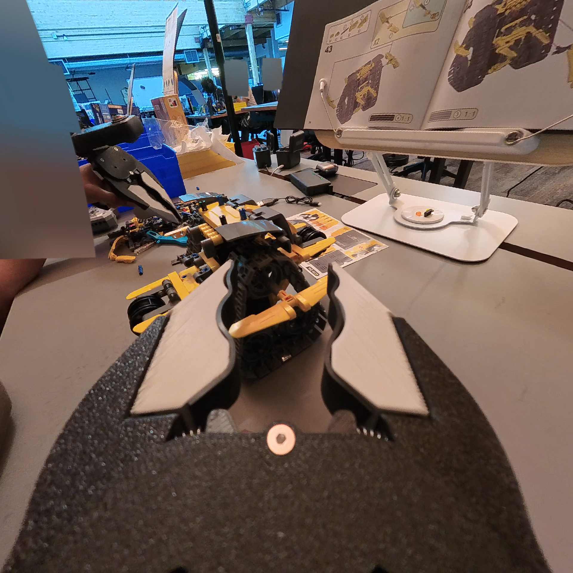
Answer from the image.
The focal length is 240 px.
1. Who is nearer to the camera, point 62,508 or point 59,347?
point 62,508
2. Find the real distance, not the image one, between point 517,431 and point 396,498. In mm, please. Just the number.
193
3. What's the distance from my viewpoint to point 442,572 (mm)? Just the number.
37
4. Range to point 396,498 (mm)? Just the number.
44
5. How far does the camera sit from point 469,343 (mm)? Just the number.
219
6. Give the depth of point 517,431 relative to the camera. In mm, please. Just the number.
164
